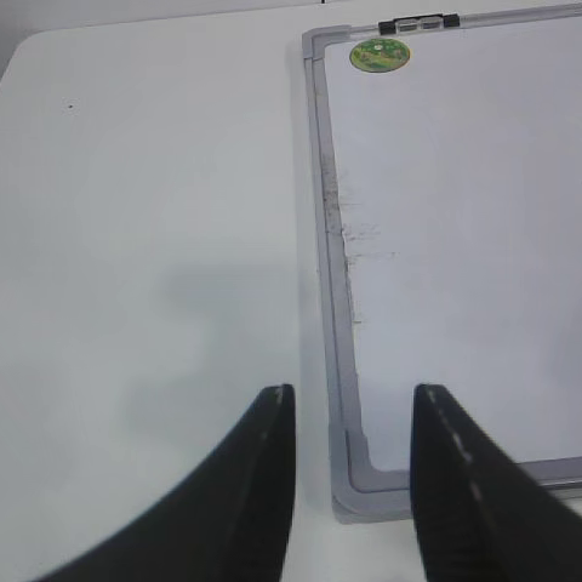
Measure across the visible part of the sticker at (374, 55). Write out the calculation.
Real size ≈ 5.1 cm
Edge pixels: (351, 55), (410, 55)
Size in the image = 410 - 351 = 59 px
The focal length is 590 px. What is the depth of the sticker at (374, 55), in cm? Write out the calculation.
Distance from the camera = focal length × real size / size in the image = 590 × 5.1 / 59 = 51.0 cm
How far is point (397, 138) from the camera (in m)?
0.447
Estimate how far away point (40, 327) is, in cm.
37.0
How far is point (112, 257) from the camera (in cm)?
40.1
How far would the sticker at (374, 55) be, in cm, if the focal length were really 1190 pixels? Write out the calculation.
Distance from the camera = focal length × real size / size in the image = 1190 × 5.1 / 59 = 102.9 cm
